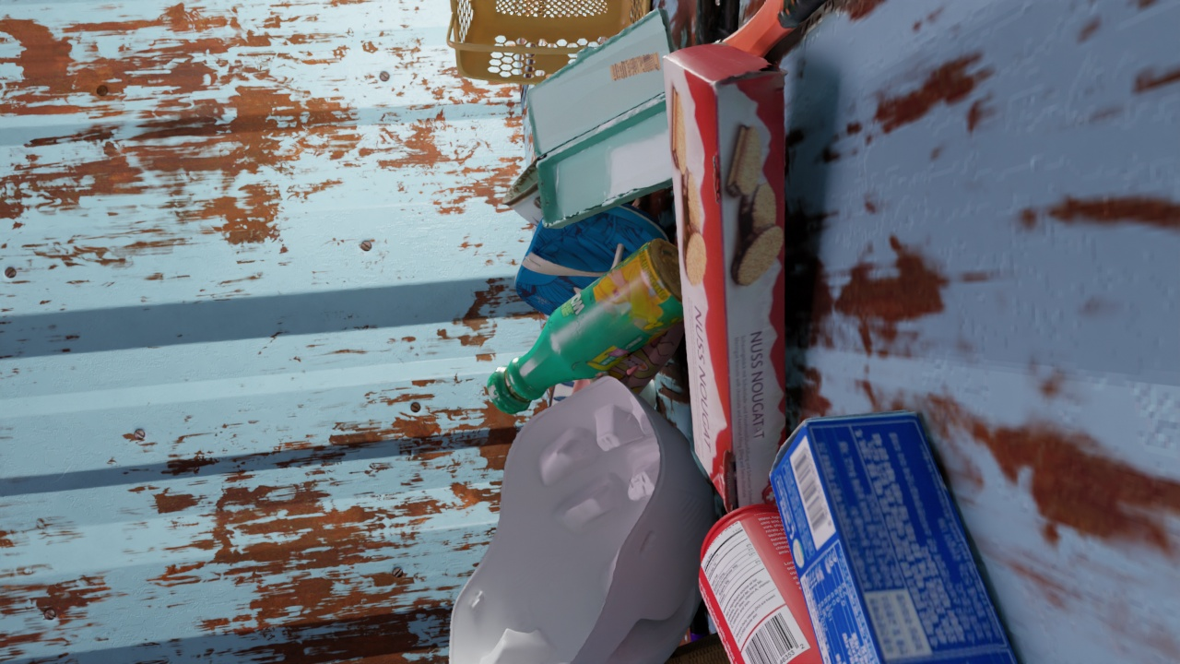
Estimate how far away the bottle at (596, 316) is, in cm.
71.5
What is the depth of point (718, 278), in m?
0.467
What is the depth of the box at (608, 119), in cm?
72.2
